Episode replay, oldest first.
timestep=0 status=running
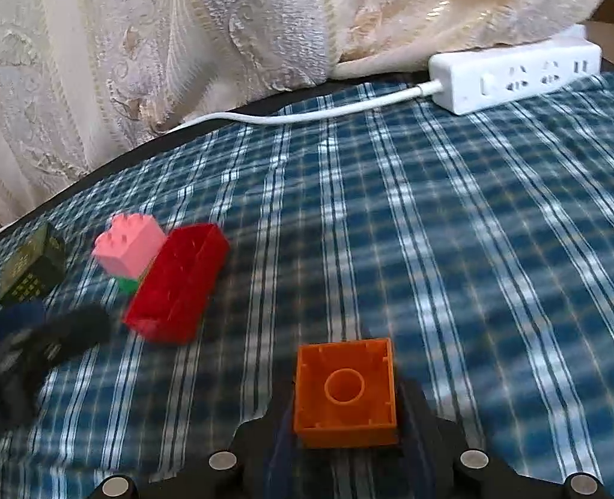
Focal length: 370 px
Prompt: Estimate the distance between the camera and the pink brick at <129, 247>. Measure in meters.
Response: roughly 0.183 m

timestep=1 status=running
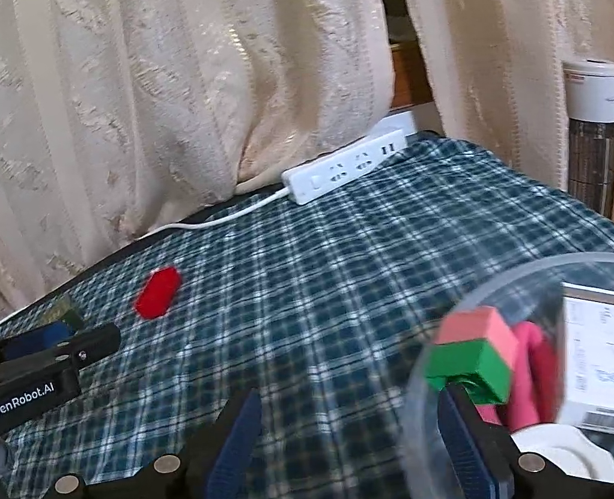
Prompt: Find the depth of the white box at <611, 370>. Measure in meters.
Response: roughly 0.125 m

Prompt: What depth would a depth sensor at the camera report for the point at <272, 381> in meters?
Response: roughly 0.247 m

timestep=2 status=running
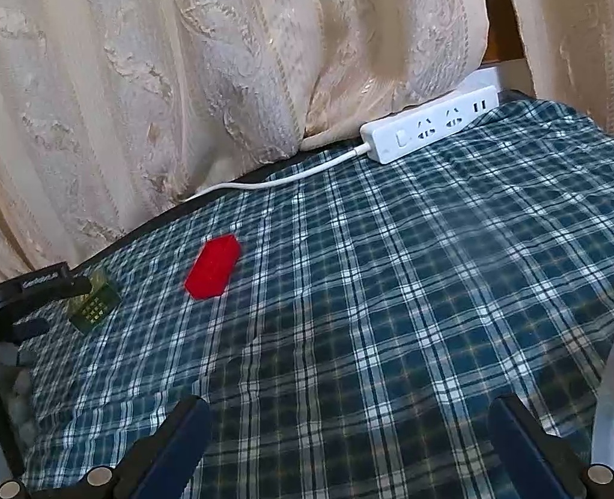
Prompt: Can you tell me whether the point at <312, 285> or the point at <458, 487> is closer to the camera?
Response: the point at <458, 487>

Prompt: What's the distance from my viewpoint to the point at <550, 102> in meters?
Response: roughly 0.361 m

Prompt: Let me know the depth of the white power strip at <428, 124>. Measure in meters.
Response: roughly 0.391 m

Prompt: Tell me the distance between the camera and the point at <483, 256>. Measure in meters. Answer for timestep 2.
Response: roughly 0.230 m

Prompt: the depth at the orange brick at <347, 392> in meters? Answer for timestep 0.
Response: roughly 0.110 m

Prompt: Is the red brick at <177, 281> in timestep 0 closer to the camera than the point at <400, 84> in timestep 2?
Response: yes

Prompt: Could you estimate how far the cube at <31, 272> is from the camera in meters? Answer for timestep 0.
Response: roughly 0.239 m

